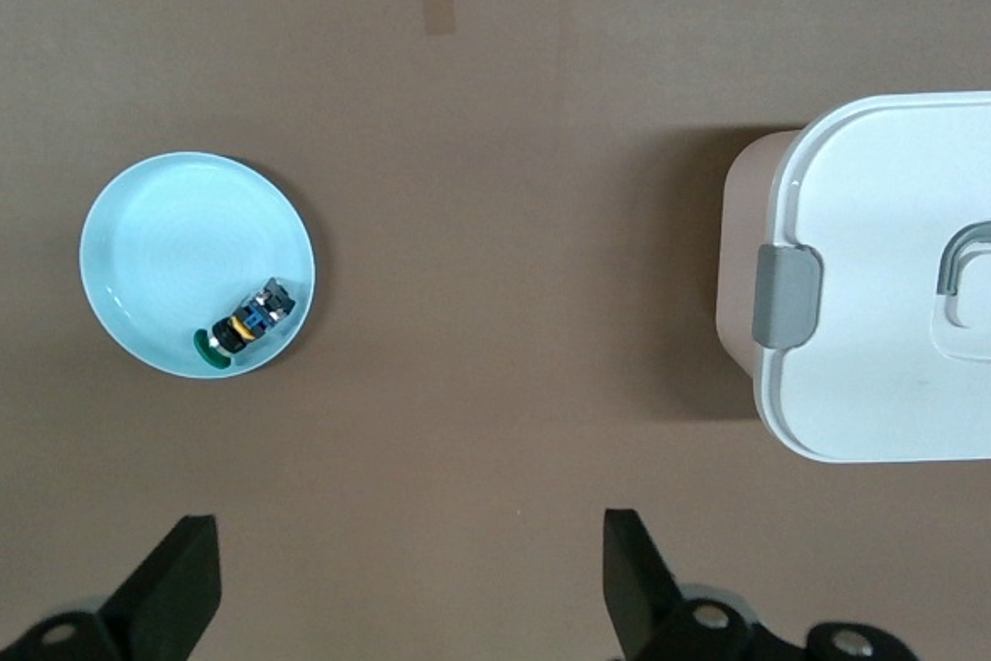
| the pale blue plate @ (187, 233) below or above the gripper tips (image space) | Above |
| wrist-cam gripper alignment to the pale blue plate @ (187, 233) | Left 209mm / up 67mm |
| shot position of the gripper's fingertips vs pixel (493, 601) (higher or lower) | Higher |
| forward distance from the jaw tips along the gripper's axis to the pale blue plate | 371mm |
